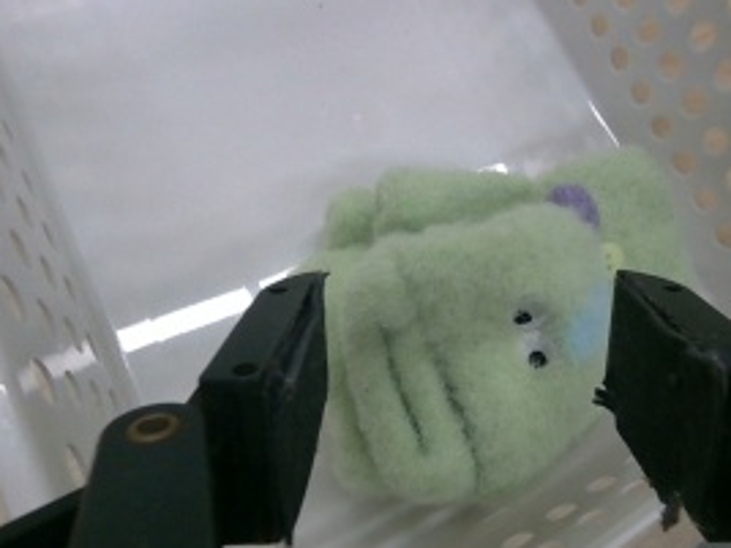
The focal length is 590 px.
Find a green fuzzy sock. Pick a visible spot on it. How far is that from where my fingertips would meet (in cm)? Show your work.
Where the fingertips would meet: pixel (473, 312), depth ≈ 11.4 cm
Green fuzzy sock: pixel (473, 257), depth ≈ 13.2 cm
Forward = object depth - fingertip depth = 13.2 - 11.4 = 1.8 cm
Right of the fingertips ≈ 0.2 cm
Down from the fingertips ≈ -1.1 cm
Total distance = sqrt(forward^2 + right^2 + down^2) = sqrt(1.8^2 + 0.2^2 + (-1.1)^2) = 2.1 cm
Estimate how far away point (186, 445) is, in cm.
6.4
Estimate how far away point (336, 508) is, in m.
0.17
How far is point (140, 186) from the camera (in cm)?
17.7
